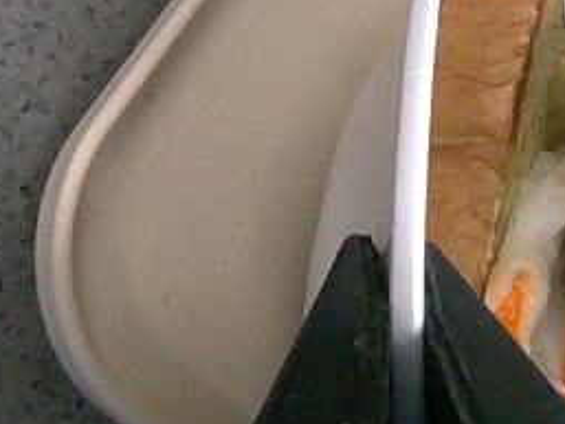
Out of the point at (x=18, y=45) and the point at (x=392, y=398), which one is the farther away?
the point at (x=18, y=45)
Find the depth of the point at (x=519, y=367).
about 3.1 inches
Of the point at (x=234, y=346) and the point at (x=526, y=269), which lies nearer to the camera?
the point at (x=526, y=269)
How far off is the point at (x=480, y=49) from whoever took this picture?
about 5.1 inches
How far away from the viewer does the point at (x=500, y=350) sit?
about 3.2 inches
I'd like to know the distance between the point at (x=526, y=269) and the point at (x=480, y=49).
about 1.3 inches
